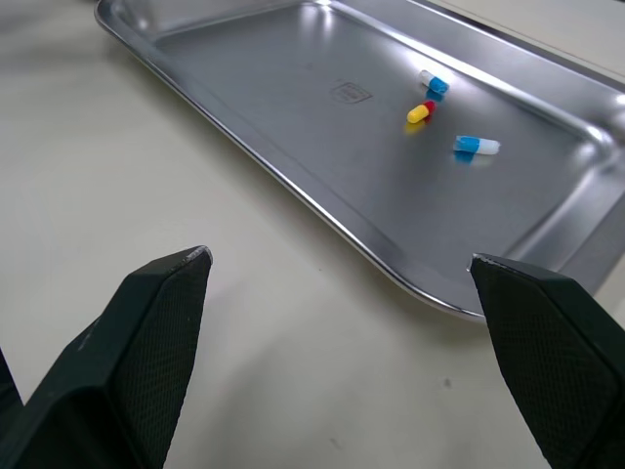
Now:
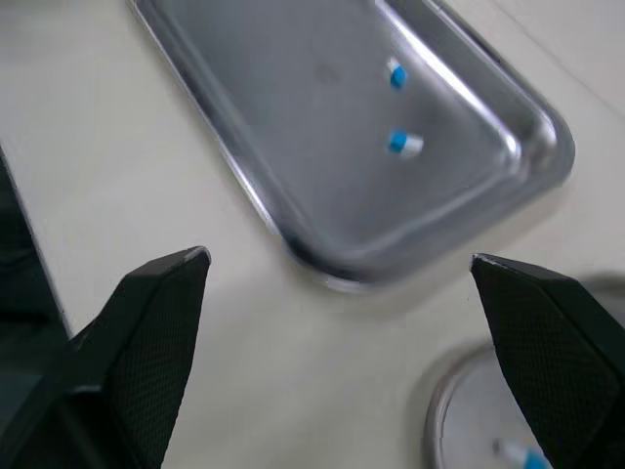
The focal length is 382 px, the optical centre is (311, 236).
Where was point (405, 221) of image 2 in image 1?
[520, 232]
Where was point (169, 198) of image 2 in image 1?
[199, 246]
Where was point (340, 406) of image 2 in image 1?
out of view
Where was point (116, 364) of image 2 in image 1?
on the gripper
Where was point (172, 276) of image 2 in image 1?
on the gripper
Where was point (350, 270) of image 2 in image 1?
hidden
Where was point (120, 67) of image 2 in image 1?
[115, 109]
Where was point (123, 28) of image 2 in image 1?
[115, 73]
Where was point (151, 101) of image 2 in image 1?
[158, 137]
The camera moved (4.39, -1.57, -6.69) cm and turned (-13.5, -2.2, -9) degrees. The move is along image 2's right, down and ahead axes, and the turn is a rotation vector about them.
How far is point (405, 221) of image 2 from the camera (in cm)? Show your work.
In image 1: (520, 232)
Lens distortion: small
With the camera's turn undone = (520, 232) rotated by (13.5, 2.2, 9) degrees = (549, 175)
Shift in x = 549 - 405 = 144 px
Pixels from centre = 549 - 311 = 238 px
Depth = (focal length * move right - pixels from centre * move ahead) / shift = (382 * 4.39 - 238 * (-6.69)) / 144 = (1676.98 - (-1592.22)) / 144 = 3269.2 / 144 = 22.7 cm
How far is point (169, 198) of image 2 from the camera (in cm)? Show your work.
In image 1: (199, 246)
Lens distortion: small
With the camera's turn undone = (199, 246) rotated by (13.5, 2.2, 9) degrees = (219, 139)
Shift in y = 139 - 198 = -59 px
Pixels from centre = 139 - 236 = -97 px
Depth = (focal length * move down - pixels from centre * move ahead) / shift = (382 * (-1.57) - (-97) * (-6.69)) / (-59) = (-599.74 - 648.93) / (-59) = -1248.67 / (-59) = 21.2 cm
